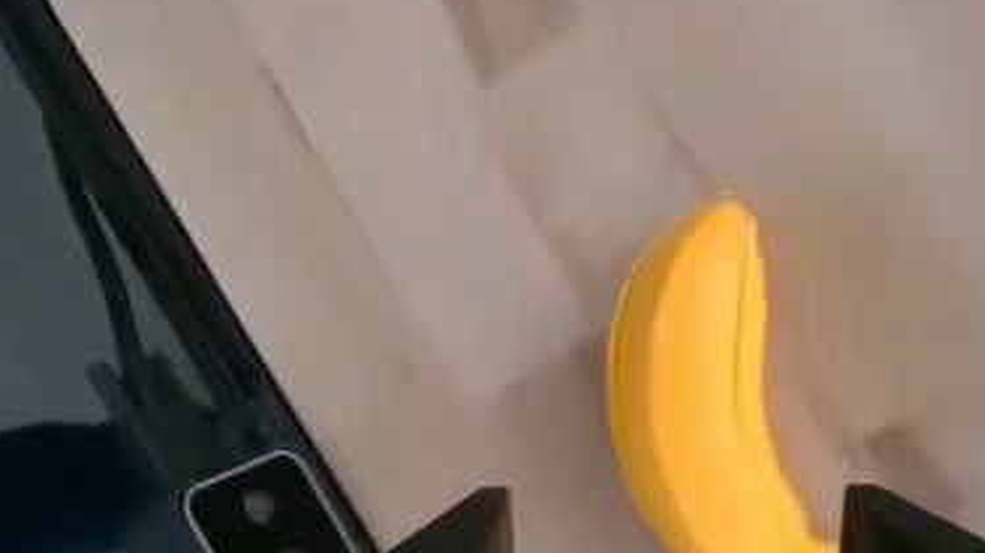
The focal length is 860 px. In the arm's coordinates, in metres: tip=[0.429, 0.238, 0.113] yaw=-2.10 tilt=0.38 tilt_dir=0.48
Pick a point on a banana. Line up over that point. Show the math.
Banana: at (709, 401)
Where the gripper would land: (793, 378)
Gap right in the image ≈ -0.016 m
Gap up in the image ≈ -0.001 m
Image right, in the arm's axes = (cos(yaw), sin(yaw)) = (cos(-2.10), sin(-2.10)) = (-0.505, -0.863)
Image up, in the arm's axes = (-sin(yaw), cos(yaw)) = (0.863, -0.505)
Move = gap right × image right + gap up × image up = -0.016 × (-0.505, -0.863) + (-0.001) × (0.863, -0.505) = (0.007, 0.014) m
Target = tip + move = (0.429, 0.238) + (0.007, 0.014) = (0.436, 0.252) m
Distance to move = √(0.007² + 0.014²) = 0.016 m
Already lined up (within 0.02 m)? 0.016 < 0.02, so yes
